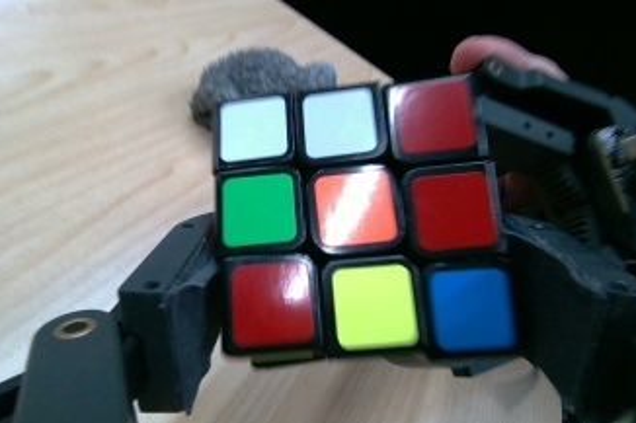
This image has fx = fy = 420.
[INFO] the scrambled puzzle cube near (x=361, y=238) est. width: 5.5 cm
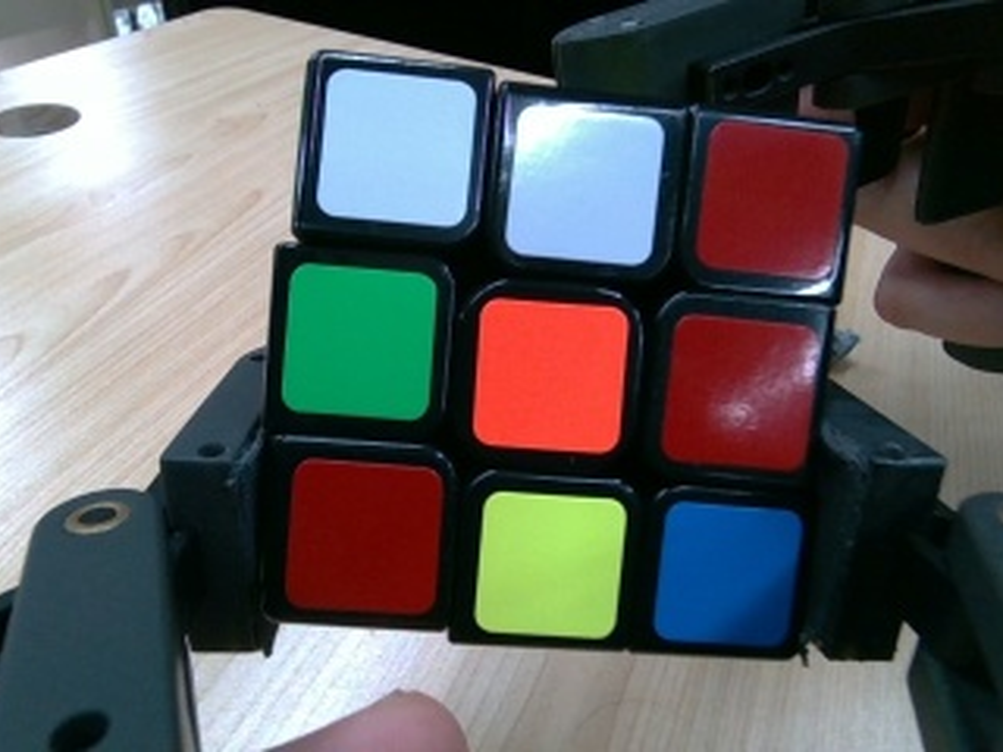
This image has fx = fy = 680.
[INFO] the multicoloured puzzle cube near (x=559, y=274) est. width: 6.3 cm
